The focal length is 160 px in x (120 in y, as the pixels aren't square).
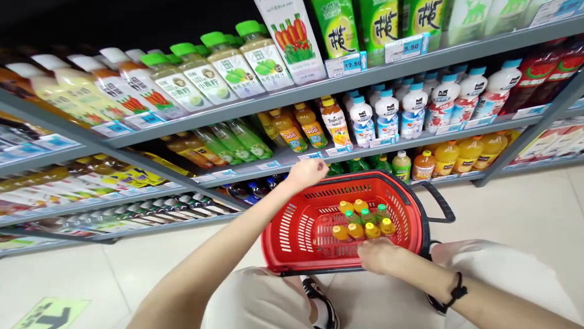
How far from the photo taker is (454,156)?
0.519 meters

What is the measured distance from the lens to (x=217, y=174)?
653 millimetres

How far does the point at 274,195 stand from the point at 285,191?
0.024 metres

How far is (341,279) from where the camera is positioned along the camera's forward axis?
2.072 feet

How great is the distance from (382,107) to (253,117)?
526 millimetres

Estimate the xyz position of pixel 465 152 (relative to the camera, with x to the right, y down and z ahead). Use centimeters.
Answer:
(67.4, -6.7, 49.2)

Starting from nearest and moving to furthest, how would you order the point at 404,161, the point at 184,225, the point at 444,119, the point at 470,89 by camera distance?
the point at 470,89, the point at 444,119, the point at 404,161, the point at 184,225

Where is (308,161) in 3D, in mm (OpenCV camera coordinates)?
(43, -9, 402)

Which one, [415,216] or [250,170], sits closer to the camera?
[415,216]

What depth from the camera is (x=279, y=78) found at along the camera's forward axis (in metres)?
0.351

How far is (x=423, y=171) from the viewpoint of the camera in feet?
1.931

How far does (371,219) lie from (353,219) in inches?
2.81

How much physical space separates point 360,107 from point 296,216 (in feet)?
1.967

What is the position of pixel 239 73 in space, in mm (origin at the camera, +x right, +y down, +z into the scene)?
(-95, -230, 357)

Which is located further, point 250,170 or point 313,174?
point 250,170

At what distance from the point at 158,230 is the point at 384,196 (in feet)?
4.597

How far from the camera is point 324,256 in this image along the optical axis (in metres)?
0.676

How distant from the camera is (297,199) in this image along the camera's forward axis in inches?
27.50

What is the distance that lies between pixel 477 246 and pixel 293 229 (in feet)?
1.891

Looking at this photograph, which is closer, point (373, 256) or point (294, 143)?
point (373, 256)

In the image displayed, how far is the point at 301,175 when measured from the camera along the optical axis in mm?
376

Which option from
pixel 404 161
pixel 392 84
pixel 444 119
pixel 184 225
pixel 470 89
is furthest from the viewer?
pixel 184 225

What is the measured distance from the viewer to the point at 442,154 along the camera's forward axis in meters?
0.531
